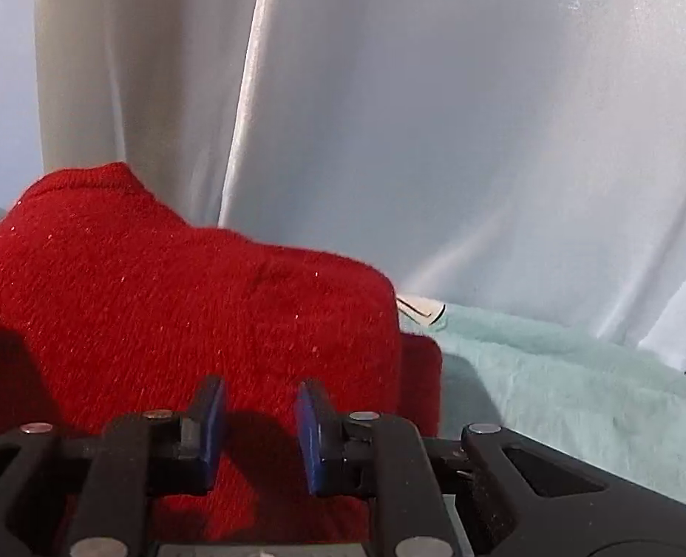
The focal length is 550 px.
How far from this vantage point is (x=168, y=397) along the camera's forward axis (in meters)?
0.17

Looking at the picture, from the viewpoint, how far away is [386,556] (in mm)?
58

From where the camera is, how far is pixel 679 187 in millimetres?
333

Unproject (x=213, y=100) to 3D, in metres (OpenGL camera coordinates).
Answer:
(-0.090, 0.127, -0.370)

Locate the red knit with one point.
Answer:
(144, 307)

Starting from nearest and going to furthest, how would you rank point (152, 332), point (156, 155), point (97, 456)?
point (97, 456) < point (152, 332) < point (156, 155)

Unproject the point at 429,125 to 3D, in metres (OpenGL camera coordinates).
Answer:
(0.059, 0.100, -0.354)

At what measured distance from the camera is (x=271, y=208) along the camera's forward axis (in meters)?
0.41

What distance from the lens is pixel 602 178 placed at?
1.144 feet

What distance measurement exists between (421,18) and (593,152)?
0.470 feet

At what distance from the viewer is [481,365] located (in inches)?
13.51

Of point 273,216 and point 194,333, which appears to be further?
point 273,216

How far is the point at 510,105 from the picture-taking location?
1.099 ft

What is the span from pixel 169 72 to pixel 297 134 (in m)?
0.10

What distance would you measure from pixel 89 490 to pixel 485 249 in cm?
37.0

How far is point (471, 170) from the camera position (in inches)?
14.51

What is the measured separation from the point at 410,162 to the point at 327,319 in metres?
0.18

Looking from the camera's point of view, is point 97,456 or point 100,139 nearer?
point 97,456
